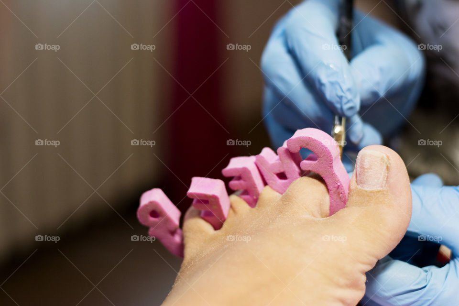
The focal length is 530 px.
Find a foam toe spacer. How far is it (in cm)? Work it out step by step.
Position in the image: (323, 163)
Endpoints: (303, 128), (345, 205)
Apparent size = sqrt((345 - 303)**2 + (205 - 128)**2) = 88 px
True size ~ 3.3 cm
Distance = focal length * true size / apparent size = 530 * 3.3 / 88 = 19.9 cm
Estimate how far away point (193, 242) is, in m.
0.230
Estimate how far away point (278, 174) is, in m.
0.228
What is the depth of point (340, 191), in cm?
19.9
